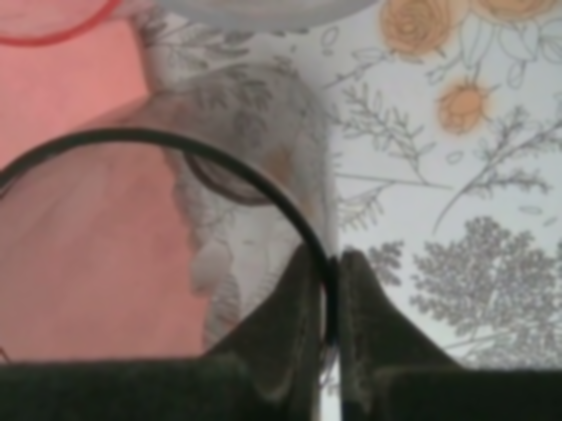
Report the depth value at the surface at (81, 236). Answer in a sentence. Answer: The camera is separated from the surface at (81, 236) by 17.7 centimeters.
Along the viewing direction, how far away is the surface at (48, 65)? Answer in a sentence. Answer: From the lens, the surface at (48, 65) is about 27.1 centimeters away.
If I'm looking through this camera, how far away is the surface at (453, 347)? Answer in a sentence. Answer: The estimated depth of the surface at (453, 347) from the camera is 28.1 centimeters.
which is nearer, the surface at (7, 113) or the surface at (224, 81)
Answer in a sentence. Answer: Of the surface at (7, 113) and the surface at (224, 81), nearest the camera position is the surface at (224, 81).
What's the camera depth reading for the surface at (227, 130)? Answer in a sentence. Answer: The surface at (227, 130) has a depth from the camera of 15.3 centimeters.
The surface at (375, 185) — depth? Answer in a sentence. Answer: The surface at (375, 185) sits 26.2 centimeters from the camera.
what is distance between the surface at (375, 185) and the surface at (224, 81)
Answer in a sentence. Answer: The distance of the surface at (375, 185) from the surface at (224, 81) is about 7.6 centimeters.
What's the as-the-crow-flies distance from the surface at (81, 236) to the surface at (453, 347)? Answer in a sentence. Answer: The distance of the surface at (81, 236) from the surface at (453, 347) is about 17.8 centimeters.
